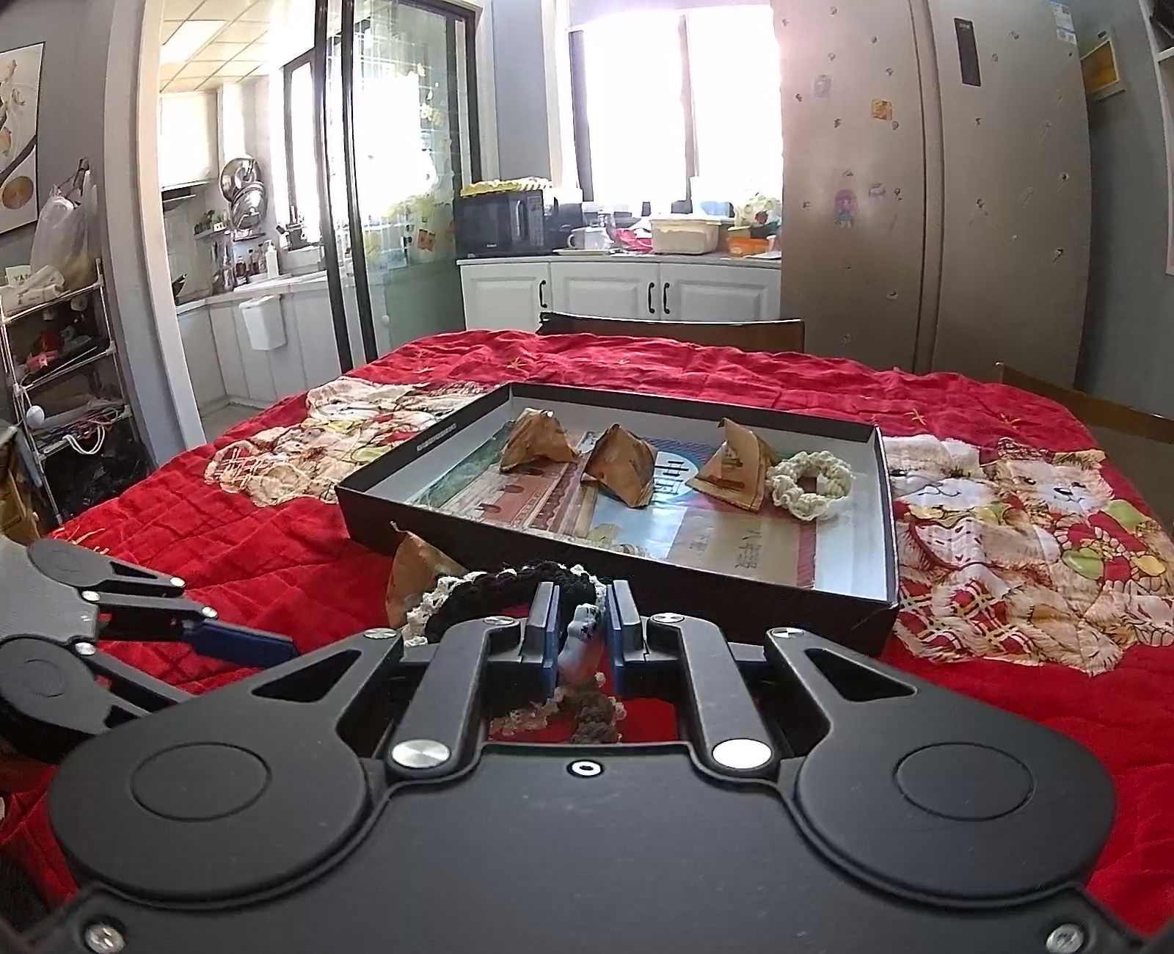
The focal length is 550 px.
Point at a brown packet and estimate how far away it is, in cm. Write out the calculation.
Position in the image: (621, 461)
Endpoints: (593, 447), (653, 484)
Size in the image = sqrt((653 - 593)**2 + (484 - 447)**2) = 70 px
Physical size ~ 4.7 cm
Depth = focal length * physical size / size in the image = 550 * 4.7 / 70 = 36.9 cm
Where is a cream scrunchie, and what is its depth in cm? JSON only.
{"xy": [833, 478], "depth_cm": 34.1}
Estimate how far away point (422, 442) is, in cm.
40.0
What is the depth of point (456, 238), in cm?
224.3
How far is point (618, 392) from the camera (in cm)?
45.4
